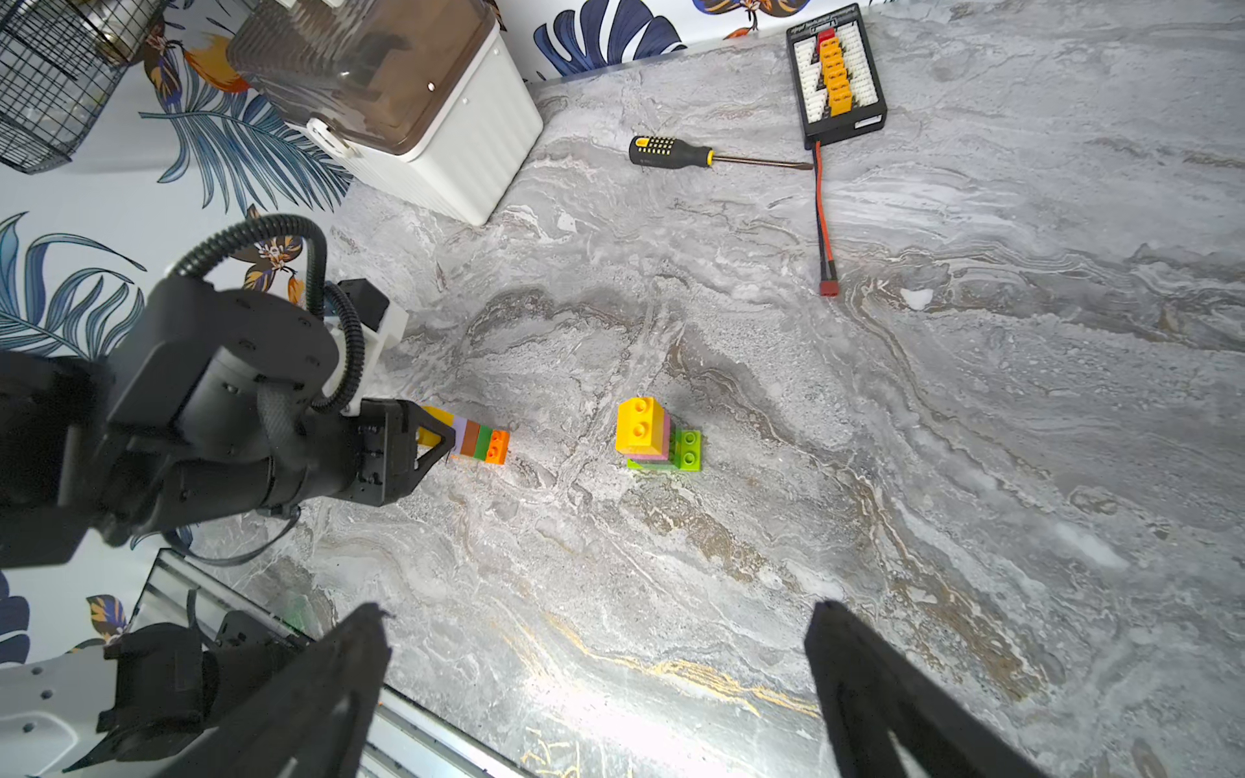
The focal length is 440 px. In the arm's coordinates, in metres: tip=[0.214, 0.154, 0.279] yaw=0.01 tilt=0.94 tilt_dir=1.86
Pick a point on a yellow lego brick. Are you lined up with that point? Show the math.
Yellow lego brick: at (642, 414)
Going straight down, the gripper lands at: (738, 605)
Offset right in the image ≈ -0.040 m
Offset up in the image ≈ 0.110 m
Image right, in the arm's axes = (cos(yaw), sin(yaw)) = (cos(0.01), sin(0.01)) = (1.000, 0.010)
Image up, in the arm's axes = (-sin(yaw), cos(yaw)) = (-0.010, 1.000)
Move = offset right * image right + offset up * image up = -0.040 * (1.000, 0.010) + 0.110 * (-0.010, 1.000) = (-0.041, 0.110) m
Target = tip + move = (0.214, 0.154) + (-0.041, 0.110) = (0.173, 0.264) m
Length of the move = sqrt((-0.041)^2 + 0.110^2) = 0.117 m
Lined up (within 0.02 m)? 0.117 >= 0.02, so no
